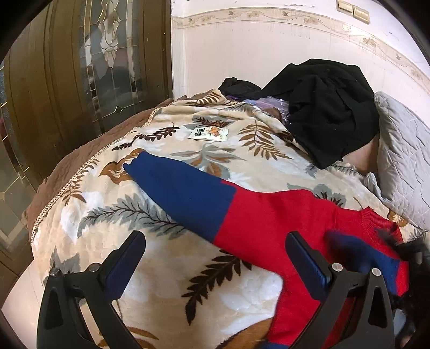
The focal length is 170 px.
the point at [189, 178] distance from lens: 30.1 cm.
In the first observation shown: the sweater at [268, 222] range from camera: 23.8 cm.
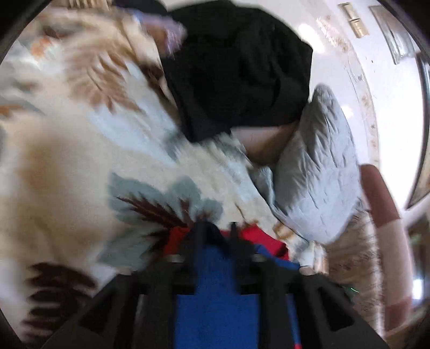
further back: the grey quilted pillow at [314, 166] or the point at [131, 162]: The grey quilted pillow at [314, 166].
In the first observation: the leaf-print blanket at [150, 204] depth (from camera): 25.9 cm.
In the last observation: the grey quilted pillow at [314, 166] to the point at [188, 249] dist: 32.0 cm.
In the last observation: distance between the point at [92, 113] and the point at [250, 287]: 20.4 cm.
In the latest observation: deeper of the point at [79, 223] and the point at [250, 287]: The point at [79, 223].
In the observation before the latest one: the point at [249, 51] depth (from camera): 64.1 cm.
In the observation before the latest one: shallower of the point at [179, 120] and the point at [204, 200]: The point at [204, 200].
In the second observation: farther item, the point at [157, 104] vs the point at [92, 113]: The point at [157, 104].
